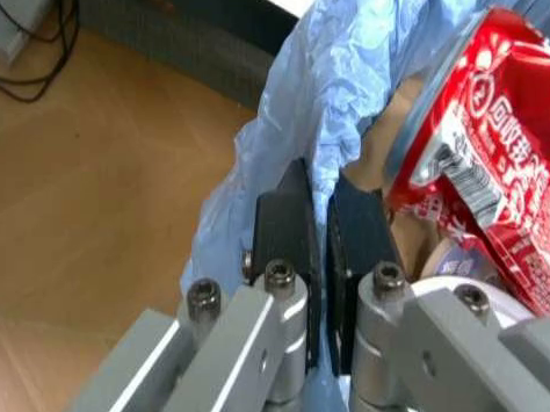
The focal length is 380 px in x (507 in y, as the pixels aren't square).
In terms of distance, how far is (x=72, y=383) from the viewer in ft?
2.448

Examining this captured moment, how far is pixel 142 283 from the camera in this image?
34.44 inches

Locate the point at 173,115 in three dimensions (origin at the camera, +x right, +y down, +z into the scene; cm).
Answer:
(-28.5, -19.1, 105.3)

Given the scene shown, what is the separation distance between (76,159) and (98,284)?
23.5cm

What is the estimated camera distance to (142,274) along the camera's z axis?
2.890ft

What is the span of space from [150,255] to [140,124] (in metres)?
0.275

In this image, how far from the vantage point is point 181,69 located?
1.095 m

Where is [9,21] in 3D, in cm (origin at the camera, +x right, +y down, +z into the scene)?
(-62.3, -32.5, 87.0)

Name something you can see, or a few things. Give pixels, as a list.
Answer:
- red wrapper [518,159]

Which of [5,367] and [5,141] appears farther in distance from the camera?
[5,141]

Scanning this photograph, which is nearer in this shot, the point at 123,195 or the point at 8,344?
the point at 8,344

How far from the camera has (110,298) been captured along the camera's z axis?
0.835 metres

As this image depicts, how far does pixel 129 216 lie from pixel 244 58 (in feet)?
1.519

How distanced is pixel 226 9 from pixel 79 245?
29.69 inches

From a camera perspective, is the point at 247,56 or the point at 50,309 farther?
the point at 247,56

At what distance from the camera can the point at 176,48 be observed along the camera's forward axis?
1048mm

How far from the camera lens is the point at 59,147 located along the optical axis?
2.892ft

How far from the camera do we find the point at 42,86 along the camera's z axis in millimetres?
903
